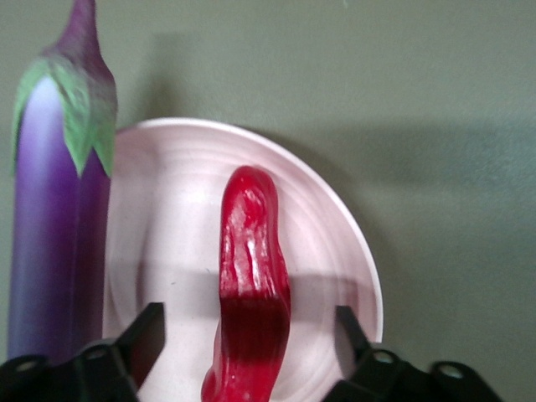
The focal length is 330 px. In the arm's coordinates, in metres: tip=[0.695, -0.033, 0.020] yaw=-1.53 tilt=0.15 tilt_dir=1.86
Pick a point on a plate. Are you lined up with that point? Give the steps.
Plate: pixel (327, 218)
Spot straight below the gripper: (250, 327)
Error right in the image ≈ 0.038 m
Error up in the image ≈ 0.055 m
Image right, in the arm's axes = (cos(yaw), sin(yaw)) = (cos(-1.53), sin(-1.53)) = (0.041, -0.999)
Image up, in the arm's axes = (-sin(yaw), cos(yaw)) = (0.999, 0.041)
Move = error right × image right + error up × image up = 0.038 × (0.041, -0.999) + 0.055 × (0.999, 0.041) = (0.057, -0.036) m
New position = tip + move = (0.695, -0.033) + (0.057, -0.036) = (0.752, -0.069) m
Length of the move = √(0.057² + (-0.036)²) = 0.067 m
Lined up (within 0.02 m)? 0.067 ≥ 0.02, so no
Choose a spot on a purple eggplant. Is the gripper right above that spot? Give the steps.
Purple eggplant: pixel (54, 218)
Spot straight below the gripper: (250, 327)
Error right in the image ≈ -0.070 m
Error up in the image ≈ 0.063 m
Image right, in the arm's axes = (cos(yaw), sin(yaw)) = (cos(-1.53), sin(-1.53)) = (0.041, -0.999)
Image up, in the arm's axes = (-sin(yaw), cos(yaw)) = (0.999, 0.041)
Move = error right × image right + error up × image up = -0.070 × (0.041, -0.999) + 0.063 × (0.999, 0.041) = (0.060, 0.073) m
New position = tip + move = (0.695, -0.033) + (0.060, 0.073) = (0.755, 0.040) m
Length of the move = √(0.060² + 0.073²) = 0.094 m
Lined up (within 0.02 m)? 0.094 ≥ 0.02, so no
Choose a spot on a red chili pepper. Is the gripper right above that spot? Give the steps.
Red chili pepper: pixel (252, 243)
Spot straight below the gripper: (250, 327)
Error right in the image ≈ 0.005 m
Error up in the image ≈ 0.048 m
Image right, in the arm's axes = (cos(yaw), sin(yaw)) = (cos(-1.53), sin(-1.53)) = (0.041, -0.999)
Image up, in the arm's axes = (-sin(yaw), cos(yaw)) = (0.999, 0.041)
Move = error right × image right + error up × image up = 0.005 × (0.041, -0.999) + 0.048 × (0.999, 0.041) = (0.048, -0.003) m
New position = tip + move = (0.695, -0.033) + (0.048, -0.003) = (0.743, -0.036) m
Length of the move = √(0.048² + (-0.003)²) = 0.048 m
Lined up (within 0.02 m)? 0.048 ≥ 0.02, so no
